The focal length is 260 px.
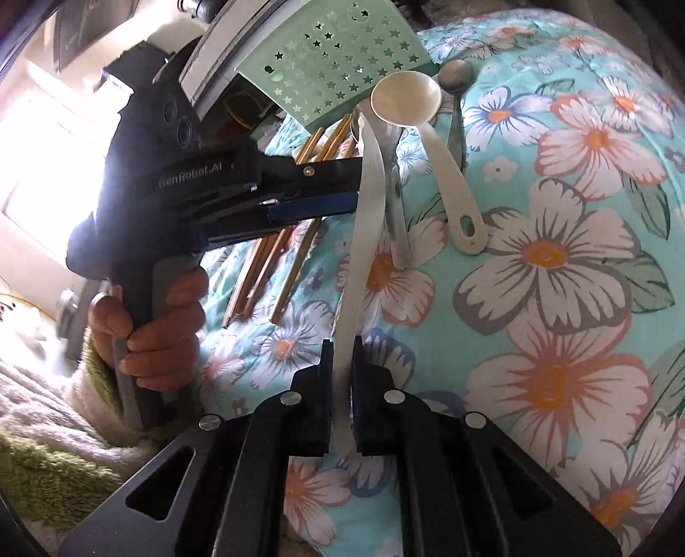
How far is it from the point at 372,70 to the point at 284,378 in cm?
28.7

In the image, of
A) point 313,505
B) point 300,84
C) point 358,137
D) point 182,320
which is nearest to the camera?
point 313,505

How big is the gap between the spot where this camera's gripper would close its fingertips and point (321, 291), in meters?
0.04

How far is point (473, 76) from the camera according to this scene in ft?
0.47

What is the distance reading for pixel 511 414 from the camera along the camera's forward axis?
6.3 centimetres

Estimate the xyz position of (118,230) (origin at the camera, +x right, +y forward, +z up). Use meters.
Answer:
(-0.100, 0.086, 0.024)

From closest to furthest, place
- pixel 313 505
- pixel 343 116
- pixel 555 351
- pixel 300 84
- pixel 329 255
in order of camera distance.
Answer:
pixel 555 351 → pixel 313 505 → pixel 329 255 → pixel 300 84 → pixel 343 116

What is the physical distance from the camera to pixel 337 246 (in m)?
0.17

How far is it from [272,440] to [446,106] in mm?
220

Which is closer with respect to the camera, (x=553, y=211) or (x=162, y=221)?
(x=553, y=211)

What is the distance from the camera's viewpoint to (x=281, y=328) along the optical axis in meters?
0.17

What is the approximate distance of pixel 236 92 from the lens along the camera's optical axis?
96.6 centimetres

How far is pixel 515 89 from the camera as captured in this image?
0.352 ft

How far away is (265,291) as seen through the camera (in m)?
0.20

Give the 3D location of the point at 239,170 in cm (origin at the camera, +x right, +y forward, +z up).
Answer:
(-3.7, 8.6, 4.1)

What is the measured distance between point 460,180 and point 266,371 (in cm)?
15.0

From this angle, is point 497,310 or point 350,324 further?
point 350,324

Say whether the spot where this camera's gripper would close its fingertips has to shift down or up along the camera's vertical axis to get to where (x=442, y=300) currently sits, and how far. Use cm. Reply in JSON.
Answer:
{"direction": "up", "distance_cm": 2.9}

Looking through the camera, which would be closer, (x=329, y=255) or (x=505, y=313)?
(x=505, y=313)

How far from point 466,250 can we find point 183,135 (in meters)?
0.17

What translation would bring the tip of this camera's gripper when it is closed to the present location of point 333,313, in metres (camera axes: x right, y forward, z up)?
(-0.005, 0.014, 0.020)

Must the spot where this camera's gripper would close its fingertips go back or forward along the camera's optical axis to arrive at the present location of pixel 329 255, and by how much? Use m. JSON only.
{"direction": "forward", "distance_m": 0.038}

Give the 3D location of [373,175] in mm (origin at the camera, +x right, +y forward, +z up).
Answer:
(17, 124, 54)

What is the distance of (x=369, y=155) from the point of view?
12.7 cm

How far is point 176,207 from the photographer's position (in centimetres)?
9.1

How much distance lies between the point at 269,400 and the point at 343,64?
0.964 ft

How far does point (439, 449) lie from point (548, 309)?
5.9 centimetres
